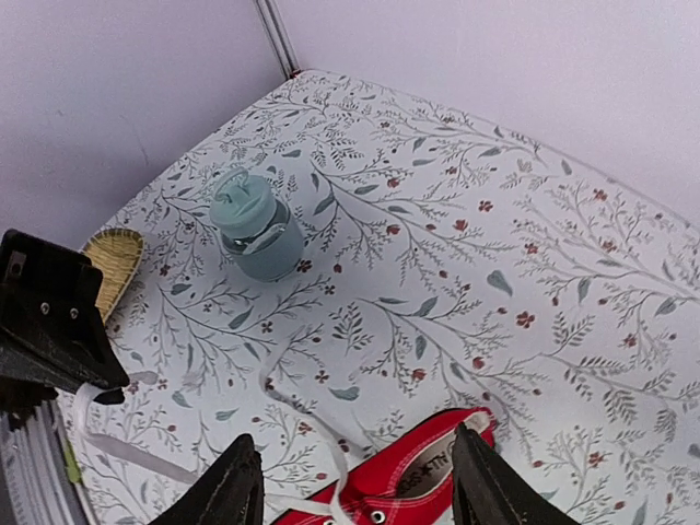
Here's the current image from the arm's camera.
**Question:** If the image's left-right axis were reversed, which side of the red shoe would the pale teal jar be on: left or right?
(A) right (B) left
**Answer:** (A)

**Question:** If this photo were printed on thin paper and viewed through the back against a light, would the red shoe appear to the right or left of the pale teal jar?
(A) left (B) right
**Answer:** (A)

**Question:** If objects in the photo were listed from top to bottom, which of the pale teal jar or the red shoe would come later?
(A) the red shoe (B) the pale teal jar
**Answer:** (A)

